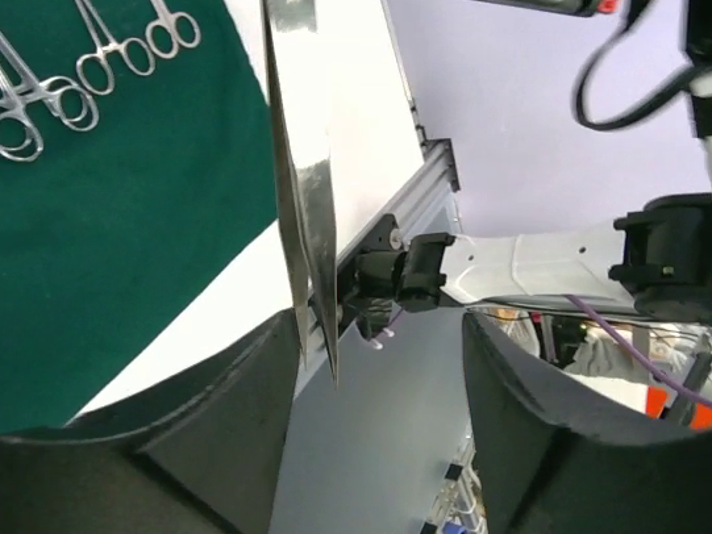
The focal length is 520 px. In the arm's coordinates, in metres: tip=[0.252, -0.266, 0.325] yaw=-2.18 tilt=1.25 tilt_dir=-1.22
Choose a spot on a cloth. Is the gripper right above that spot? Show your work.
Cloth: at (105, 233)
Spot straight below the gripper: left of the image
Offset right in the image ≈ 0.090 m
Offset up in the image ≈ 0.036 m
Image right, in the arm's axes = (cos(yaw), sin(yaw)) = (cos(-2.18), sin(-2.18)) = (-0.572, -0.820)
Image up, in the arm's axes = (-sin(yaw), cos(yaw)) = (0.820, -0.572)
Move = offset right × image right + offset up × image up = 0.090 × (-0.572, -0.820) + 0.036 × (0.820, -0.572) = (-0.022, -0.094) m
New position = tip + move = (0.252, -0.266) + (-0.022, -0.094) = (0.230, -0.360) m
Distance to move = √((-0.022)² + (-0.094)²) = 0.097 m
Lined up (within 0.02 m)? 0.097 ≥ 0.02, so no
